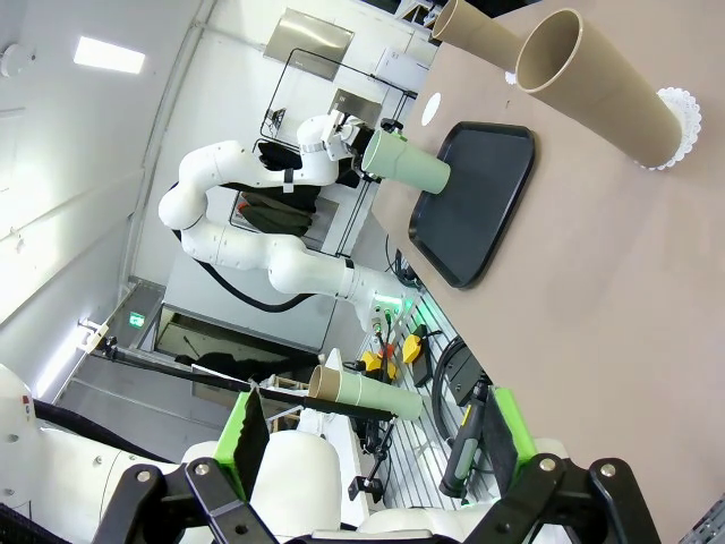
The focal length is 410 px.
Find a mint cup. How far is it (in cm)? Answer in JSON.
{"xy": [391, 158], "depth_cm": 72.4}
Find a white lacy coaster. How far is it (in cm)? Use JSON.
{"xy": [681, 102], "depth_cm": 28.9}
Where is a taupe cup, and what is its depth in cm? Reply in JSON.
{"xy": [570, 67], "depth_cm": 24.8}
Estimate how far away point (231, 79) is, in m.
3.859
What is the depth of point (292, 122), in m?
4.091
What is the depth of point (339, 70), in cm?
393.3
